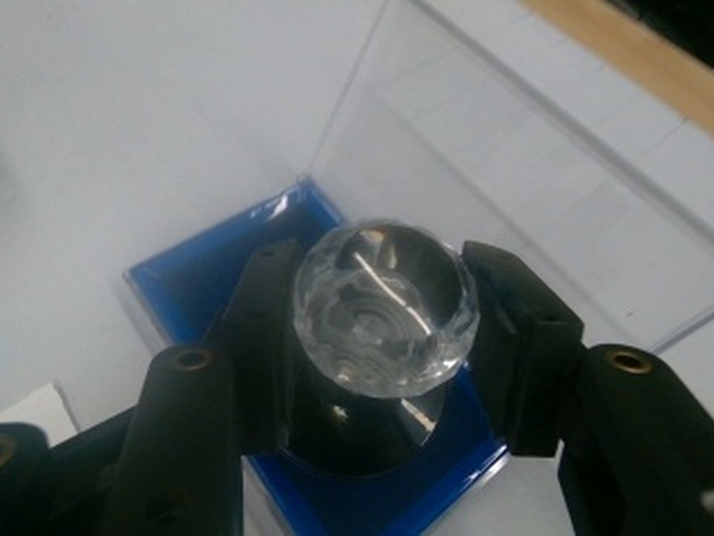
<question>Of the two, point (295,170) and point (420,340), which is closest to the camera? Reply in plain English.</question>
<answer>Point (420,340) is closest.</answer>
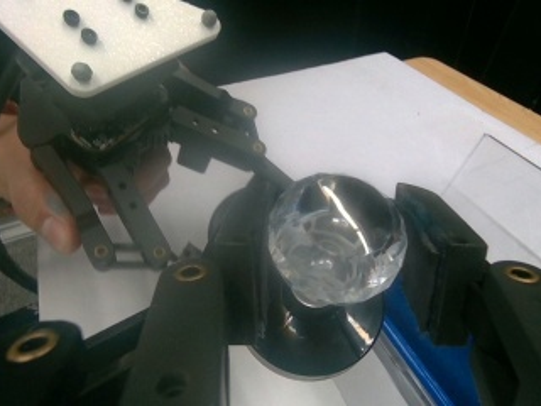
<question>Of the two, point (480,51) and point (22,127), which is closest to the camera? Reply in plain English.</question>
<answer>Point (22,127) is closest.</answer>
